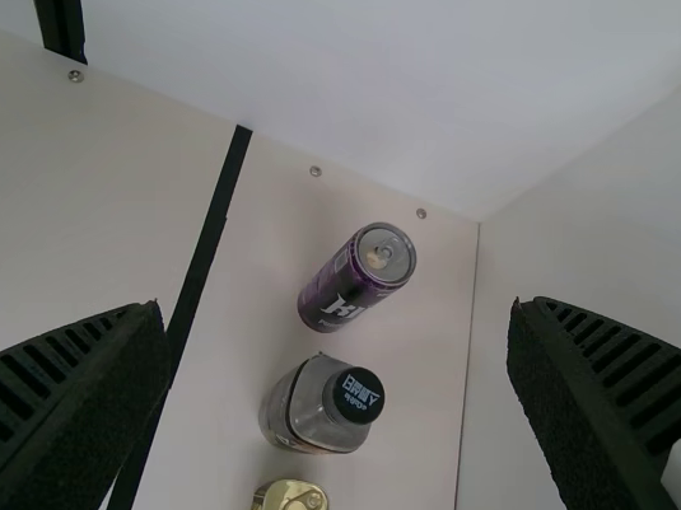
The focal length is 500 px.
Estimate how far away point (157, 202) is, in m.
0.486
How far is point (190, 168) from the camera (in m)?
0.512
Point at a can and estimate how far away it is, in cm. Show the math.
Location: (354, 280)
Edges: (332, 257), (378, 301)
Span in the image = √((378 − 332)² + (301 − 257)²) = 64 px
Real span ≈ 5.3 cm
Distance = focal length × real span / span in the image = 500 × 5.3 / 64 = 41.4 cm
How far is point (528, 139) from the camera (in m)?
0.507
